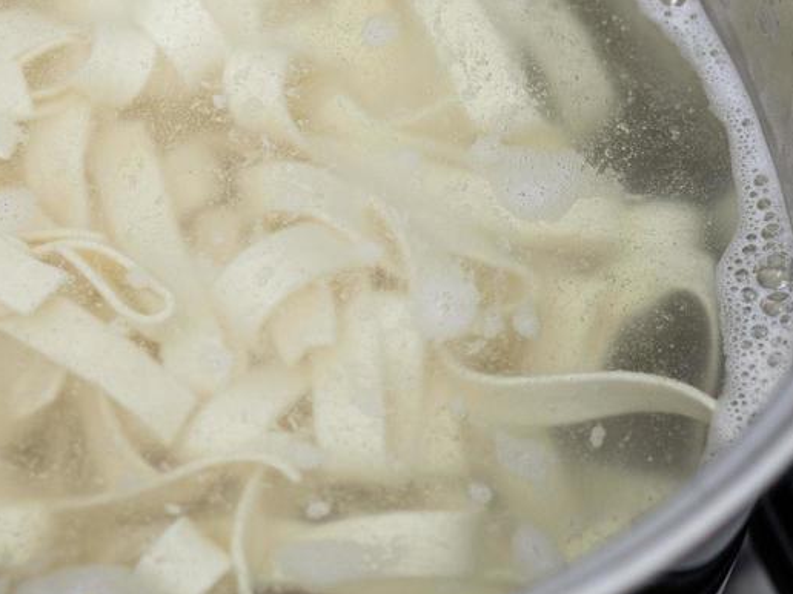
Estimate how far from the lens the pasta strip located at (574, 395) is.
0.468 meters.
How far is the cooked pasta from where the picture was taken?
0.473 meters.
